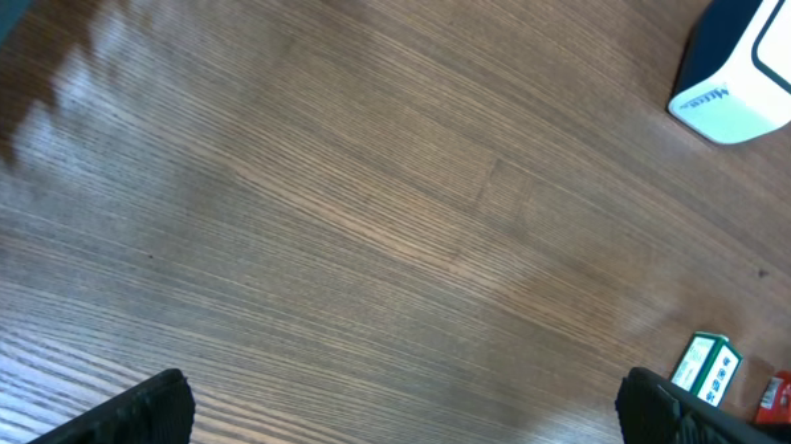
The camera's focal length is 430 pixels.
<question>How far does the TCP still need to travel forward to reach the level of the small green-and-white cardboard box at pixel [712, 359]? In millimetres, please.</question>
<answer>207 millimetres.</answer>
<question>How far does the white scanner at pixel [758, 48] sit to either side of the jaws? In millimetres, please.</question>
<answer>Right 268 millimetres.</answer>
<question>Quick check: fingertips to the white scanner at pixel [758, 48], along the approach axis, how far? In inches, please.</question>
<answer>11.3 inches.</answer>
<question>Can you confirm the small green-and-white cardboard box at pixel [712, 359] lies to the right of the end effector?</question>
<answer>Yes.</answer>
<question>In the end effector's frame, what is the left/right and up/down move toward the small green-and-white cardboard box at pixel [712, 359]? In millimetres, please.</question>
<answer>Right 256 millimetres, then down 176 millimetres.</answer>
